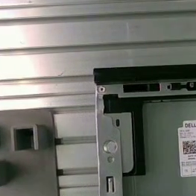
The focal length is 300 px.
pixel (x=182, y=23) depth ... 391 millimetres
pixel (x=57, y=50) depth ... 397 millimetres
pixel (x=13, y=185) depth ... 374 millimetres
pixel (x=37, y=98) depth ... 391 millimetres
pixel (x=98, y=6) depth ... 400 millimetres
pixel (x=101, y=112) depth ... 212 millimetres
